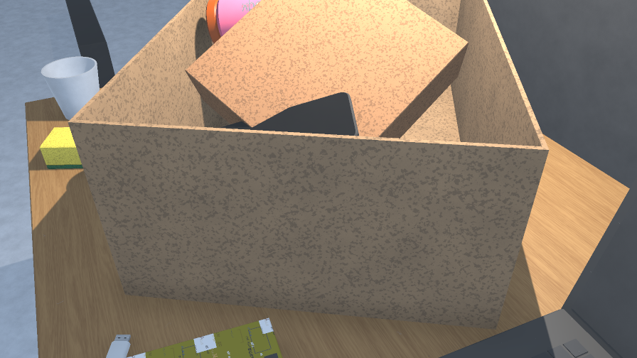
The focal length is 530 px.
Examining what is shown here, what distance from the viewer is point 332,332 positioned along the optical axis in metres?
0.542

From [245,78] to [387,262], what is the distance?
25.2 cm

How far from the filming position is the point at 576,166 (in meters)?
0.777

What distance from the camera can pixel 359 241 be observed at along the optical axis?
49.4 cm

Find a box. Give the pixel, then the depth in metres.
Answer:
(330,60), 0.580 metres

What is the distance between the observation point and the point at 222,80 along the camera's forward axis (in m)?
0.582

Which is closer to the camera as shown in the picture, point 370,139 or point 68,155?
point 370,139

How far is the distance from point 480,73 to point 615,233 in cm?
29.1

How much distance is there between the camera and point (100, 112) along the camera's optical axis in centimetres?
49.9

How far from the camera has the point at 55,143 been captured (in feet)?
2.512

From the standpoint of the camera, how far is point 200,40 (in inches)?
29.90

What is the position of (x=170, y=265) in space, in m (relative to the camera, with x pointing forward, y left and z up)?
(0.547, 0.153, -0.090)

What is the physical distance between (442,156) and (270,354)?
0.233 meters

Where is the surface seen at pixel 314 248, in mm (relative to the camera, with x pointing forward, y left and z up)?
(507, 4, -67)

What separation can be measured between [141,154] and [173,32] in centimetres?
25.4

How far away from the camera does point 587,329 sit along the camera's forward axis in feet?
1.718

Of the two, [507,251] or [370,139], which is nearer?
[370,139]

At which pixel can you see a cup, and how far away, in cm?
[73,87], 85.4 cm

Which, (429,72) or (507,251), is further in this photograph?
(429,72)
